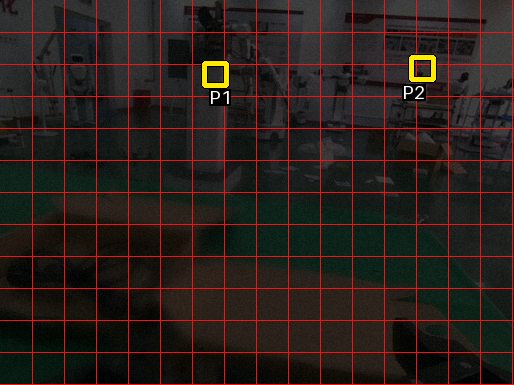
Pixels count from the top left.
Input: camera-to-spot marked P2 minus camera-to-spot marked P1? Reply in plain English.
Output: Roughly 3.73 meters farther from the camera.
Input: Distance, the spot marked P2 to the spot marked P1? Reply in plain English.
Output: About 5.40 meters.
